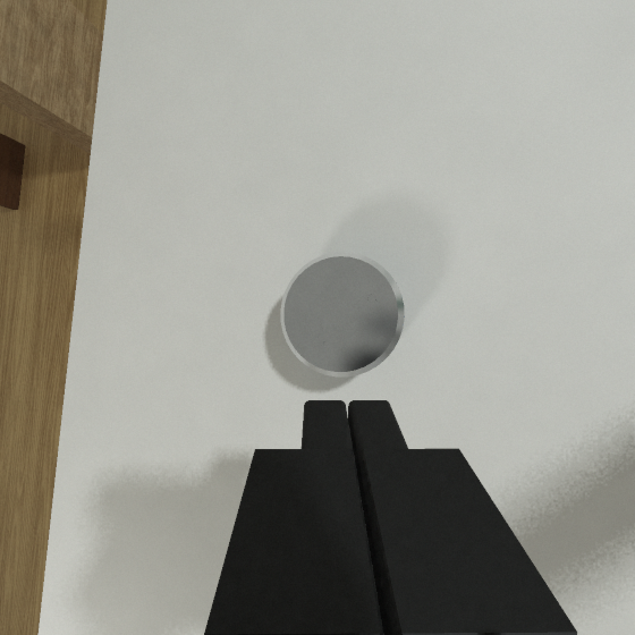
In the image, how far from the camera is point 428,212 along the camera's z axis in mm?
214

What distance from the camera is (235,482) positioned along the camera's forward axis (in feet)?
0.811

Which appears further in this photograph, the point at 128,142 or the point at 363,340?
the point at 128,142

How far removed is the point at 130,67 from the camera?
28.6 centimetres

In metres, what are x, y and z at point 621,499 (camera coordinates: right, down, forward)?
(0.190, 0.114, 0.182)

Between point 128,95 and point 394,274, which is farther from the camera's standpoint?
point 128,95

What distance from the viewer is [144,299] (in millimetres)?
275

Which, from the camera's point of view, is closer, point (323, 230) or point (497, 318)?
point (497, 318)

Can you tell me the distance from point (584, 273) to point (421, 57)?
0.195 meters

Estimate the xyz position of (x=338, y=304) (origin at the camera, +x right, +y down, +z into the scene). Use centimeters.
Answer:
(1.4, -0.9, 19.4)

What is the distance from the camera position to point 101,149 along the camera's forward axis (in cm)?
29.2

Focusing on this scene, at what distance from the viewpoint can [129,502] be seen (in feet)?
0.897

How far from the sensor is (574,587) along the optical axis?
187 mm

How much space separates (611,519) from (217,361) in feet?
0.970

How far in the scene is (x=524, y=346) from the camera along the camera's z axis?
0.197 metres

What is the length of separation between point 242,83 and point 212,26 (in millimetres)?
66

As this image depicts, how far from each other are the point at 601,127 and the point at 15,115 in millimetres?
2297

